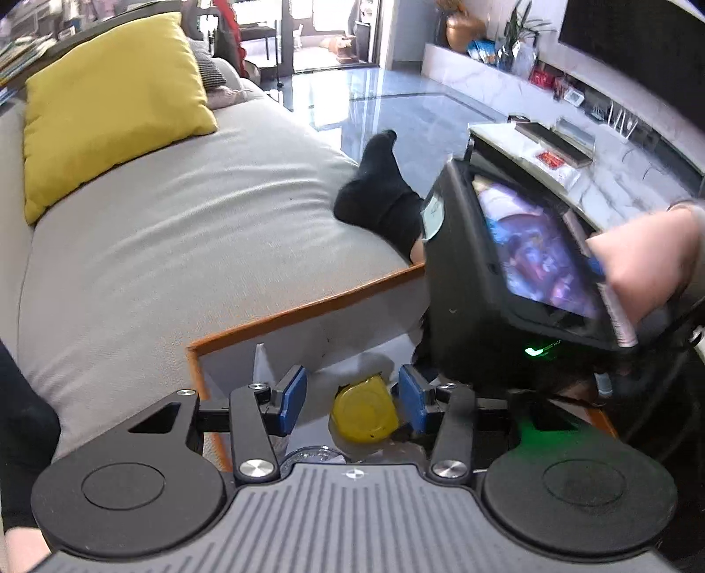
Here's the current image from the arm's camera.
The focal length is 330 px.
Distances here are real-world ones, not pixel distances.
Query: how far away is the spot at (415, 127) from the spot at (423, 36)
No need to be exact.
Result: They're about 138 centimetres apart.
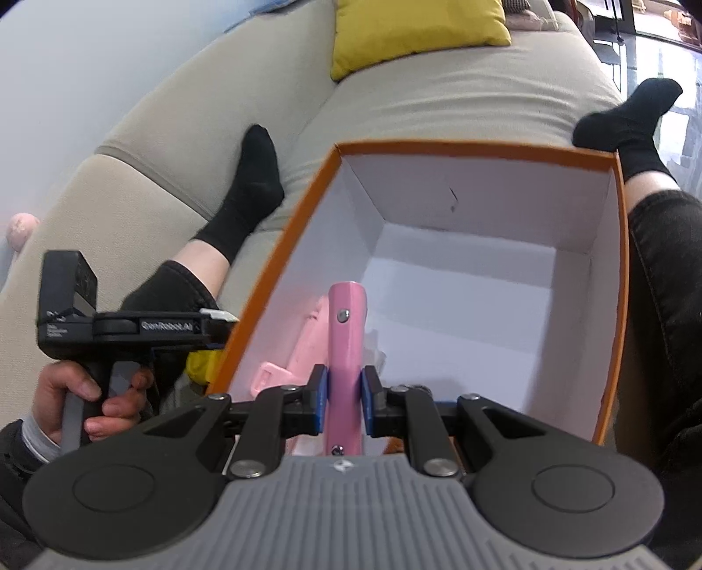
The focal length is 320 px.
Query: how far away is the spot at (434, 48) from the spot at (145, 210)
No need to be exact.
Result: They're about 64 centimetres apart.
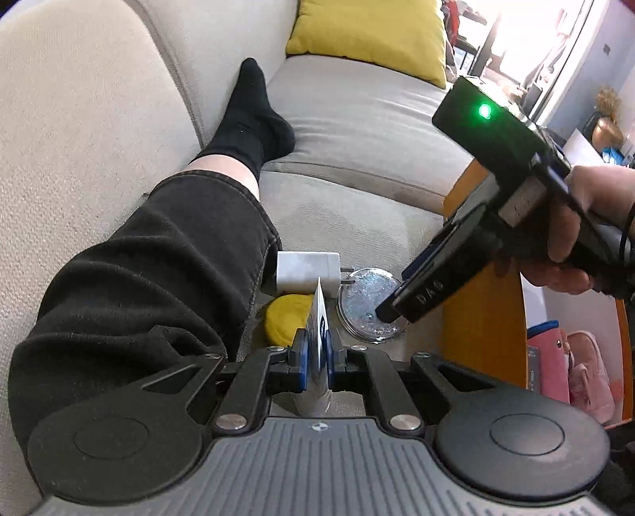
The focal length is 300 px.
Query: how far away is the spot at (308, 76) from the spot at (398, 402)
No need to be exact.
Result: They're about 62 centimetres apart.
